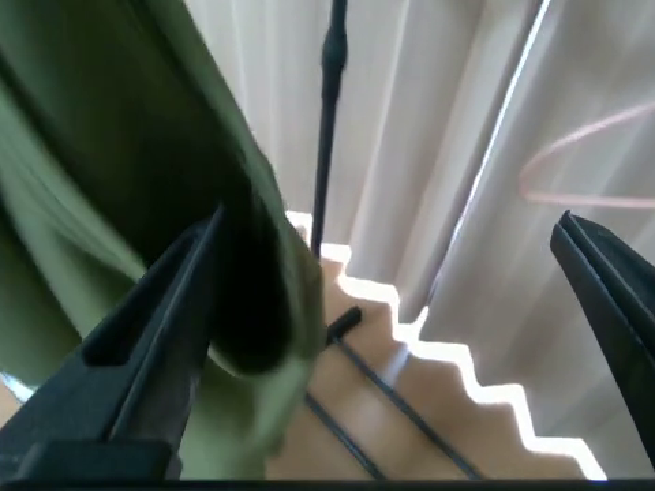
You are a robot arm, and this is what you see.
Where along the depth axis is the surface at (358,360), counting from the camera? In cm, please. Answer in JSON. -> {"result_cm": 112.3}
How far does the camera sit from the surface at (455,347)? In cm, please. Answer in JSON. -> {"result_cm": 107.2}
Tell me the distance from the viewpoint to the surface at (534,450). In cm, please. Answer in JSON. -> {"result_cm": 98.9}
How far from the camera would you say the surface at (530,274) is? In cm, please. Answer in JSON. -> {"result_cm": 78.6}
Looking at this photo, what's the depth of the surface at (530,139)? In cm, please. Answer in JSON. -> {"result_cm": 64.3}
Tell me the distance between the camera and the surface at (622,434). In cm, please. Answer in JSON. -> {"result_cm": 84.4}
